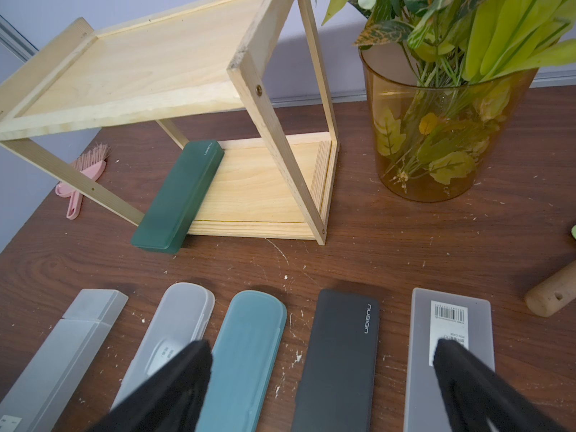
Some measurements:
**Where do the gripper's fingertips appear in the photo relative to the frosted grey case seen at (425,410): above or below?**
above

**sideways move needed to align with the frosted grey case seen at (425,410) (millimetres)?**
right: 99 millimetres

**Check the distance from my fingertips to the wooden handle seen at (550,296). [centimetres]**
approx. 24.9 centimetres

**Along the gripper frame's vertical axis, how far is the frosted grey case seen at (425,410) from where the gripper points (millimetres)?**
down: 147 millimetres

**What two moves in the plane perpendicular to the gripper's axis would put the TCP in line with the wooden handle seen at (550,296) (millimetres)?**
right: 215 millimetres / down: 69 millimetres

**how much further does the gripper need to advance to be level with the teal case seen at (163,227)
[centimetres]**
approx. 26.6 centimetres

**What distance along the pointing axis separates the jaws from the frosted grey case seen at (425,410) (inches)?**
approx. 2.2 inches

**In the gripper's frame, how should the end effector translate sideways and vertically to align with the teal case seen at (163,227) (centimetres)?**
left: 23.2 centimetres / down: 9.5 centimetres

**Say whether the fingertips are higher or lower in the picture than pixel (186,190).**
lower

